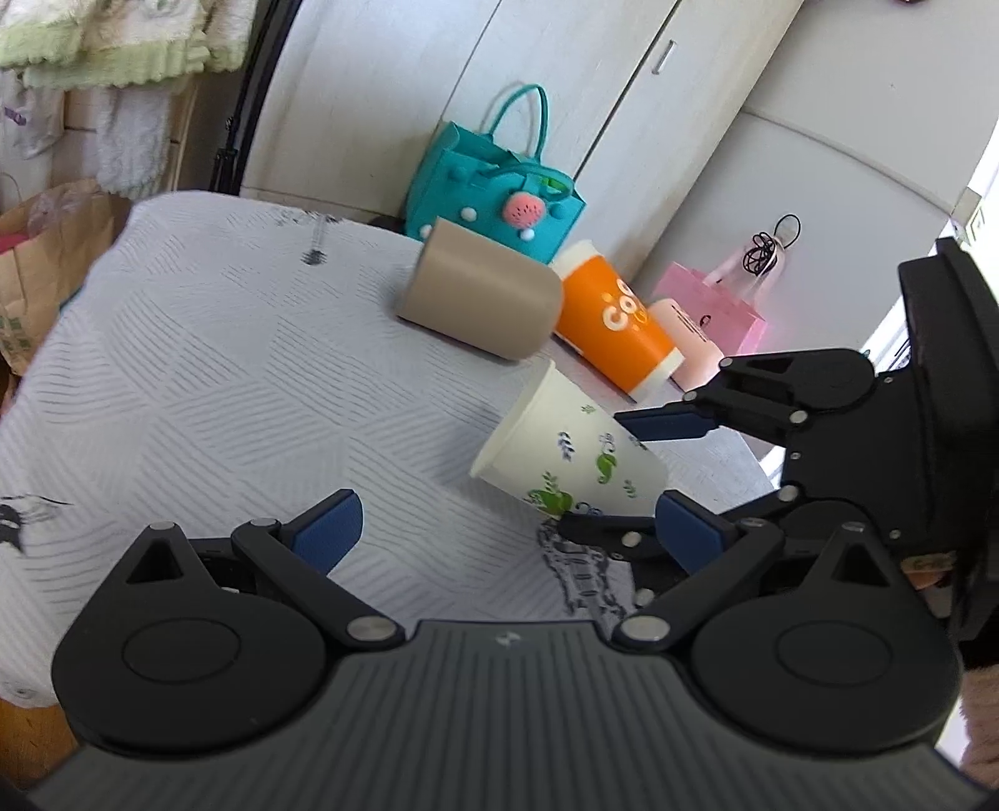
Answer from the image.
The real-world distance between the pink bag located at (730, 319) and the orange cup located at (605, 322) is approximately 67.7 cm.
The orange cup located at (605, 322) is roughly 7.0 cm across.
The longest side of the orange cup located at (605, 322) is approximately 13.8 cm.
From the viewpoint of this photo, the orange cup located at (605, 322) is 37.6 cm away.
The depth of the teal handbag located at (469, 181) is 72.8 cm.
